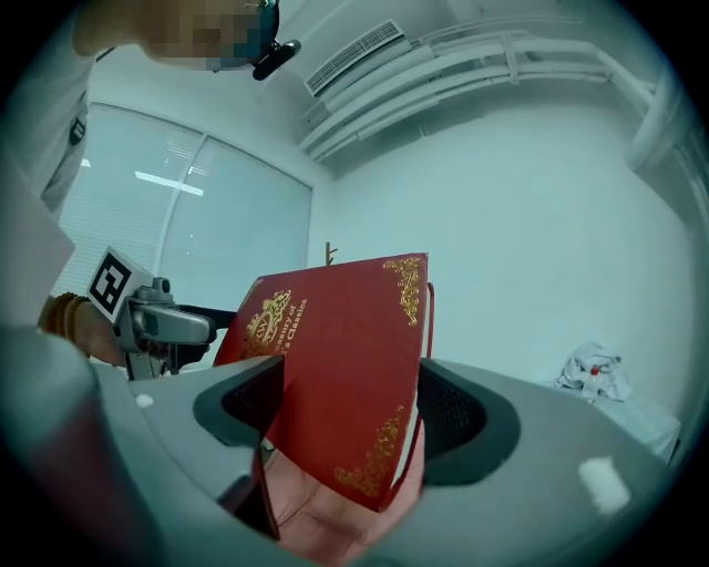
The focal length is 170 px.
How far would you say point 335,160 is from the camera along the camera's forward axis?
1.923 meters

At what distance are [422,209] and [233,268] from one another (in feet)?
4.878

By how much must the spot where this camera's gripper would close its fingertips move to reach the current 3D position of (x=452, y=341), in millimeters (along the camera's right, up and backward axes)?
(660, -359, -861)

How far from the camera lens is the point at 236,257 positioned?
1080 millimetres

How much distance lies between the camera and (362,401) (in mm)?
74

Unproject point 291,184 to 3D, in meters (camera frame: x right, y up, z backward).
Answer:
(-0.595, 0.925, -1.457)

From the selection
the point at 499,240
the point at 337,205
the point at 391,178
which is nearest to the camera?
the point at 499,240

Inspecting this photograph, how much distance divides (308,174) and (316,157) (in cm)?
25.2

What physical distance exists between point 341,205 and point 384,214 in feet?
1.956

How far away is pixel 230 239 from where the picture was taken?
1049 millimetres

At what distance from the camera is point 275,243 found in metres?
1.328

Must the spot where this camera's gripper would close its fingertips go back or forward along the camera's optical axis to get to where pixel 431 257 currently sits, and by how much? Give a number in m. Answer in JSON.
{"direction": "forward", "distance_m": 1.019}

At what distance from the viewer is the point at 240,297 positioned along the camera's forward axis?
1.092 meters

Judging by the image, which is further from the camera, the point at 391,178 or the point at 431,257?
the point at 391,178

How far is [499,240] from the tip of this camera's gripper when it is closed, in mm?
1227

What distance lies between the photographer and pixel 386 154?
4.798ft

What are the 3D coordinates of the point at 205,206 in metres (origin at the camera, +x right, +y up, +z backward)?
(-1.029, 0.507, -0.891)

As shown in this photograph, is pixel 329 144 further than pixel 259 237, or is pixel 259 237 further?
pixel 329 144

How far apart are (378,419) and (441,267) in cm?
118.3

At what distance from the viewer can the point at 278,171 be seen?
4.383ft

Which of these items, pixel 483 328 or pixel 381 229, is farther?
pixel 381 229

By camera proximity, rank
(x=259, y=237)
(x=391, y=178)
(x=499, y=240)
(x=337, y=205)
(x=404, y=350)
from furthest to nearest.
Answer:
1. (x=337, y=205)
2. (x=391, y=178)
3. (x=259, y=237)
4. (x=499, y=240)
5. (x=404, y=350)

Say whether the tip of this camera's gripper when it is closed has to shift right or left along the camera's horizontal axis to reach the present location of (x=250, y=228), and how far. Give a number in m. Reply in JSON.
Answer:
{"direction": "left", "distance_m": 0.791}

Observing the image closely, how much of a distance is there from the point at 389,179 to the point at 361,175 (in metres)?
0.383

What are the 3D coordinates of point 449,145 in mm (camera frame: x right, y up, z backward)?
(807, 1119, -1068)

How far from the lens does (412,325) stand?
0.291 ft

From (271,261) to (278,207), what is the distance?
1.627ft
